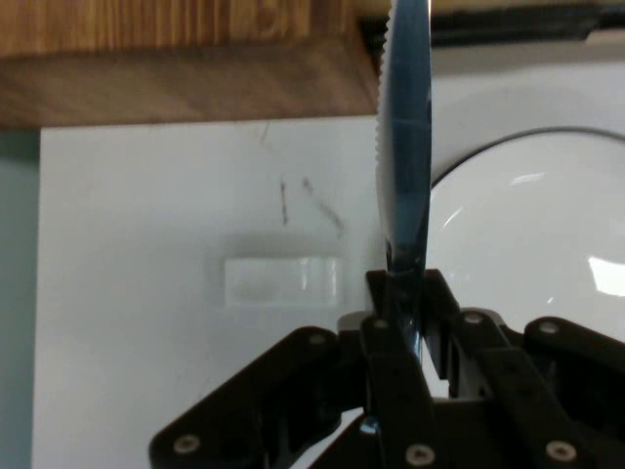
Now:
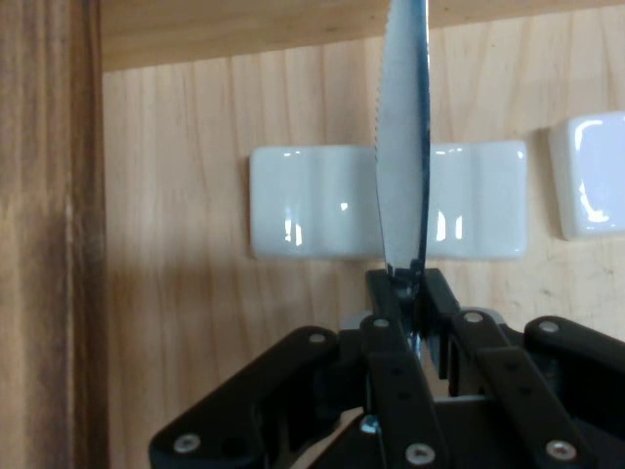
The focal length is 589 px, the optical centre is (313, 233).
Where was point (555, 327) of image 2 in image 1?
on the gripper
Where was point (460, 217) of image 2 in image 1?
out of view
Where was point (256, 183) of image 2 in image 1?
out of view
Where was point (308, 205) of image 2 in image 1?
out of view
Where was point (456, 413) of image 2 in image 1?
on the gripper
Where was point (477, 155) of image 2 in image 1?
out of view
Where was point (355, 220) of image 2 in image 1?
out of view
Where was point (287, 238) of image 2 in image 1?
out of view
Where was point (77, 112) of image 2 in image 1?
out of view
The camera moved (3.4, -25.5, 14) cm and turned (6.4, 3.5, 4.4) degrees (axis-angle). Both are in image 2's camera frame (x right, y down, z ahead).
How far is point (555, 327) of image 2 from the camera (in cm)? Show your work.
Same point in image 1: it moves with the camera, so can't triangulate
Depth by eye ~ 14.4 cm
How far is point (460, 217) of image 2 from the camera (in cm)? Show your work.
Same point in image 1: out of view, so can't triangulate
Depth by eye ~ 21.6 cm
